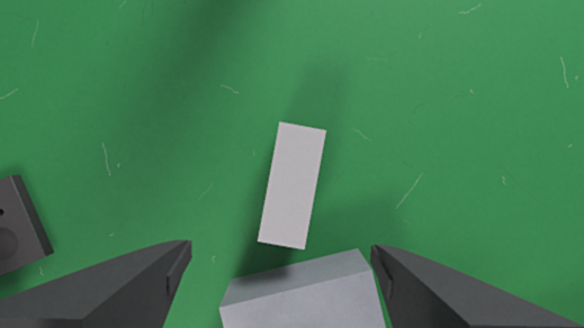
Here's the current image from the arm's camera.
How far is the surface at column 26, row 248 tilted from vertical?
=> approx. 90 deg
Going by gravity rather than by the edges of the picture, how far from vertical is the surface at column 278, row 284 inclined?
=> approx. 0 deg
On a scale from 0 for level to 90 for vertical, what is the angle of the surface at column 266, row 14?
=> approx. 0 deg
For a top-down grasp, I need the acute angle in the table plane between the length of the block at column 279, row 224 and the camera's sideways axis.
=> approx. 80 deg
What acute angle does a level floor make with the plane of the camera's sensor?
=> approx. 4 deg
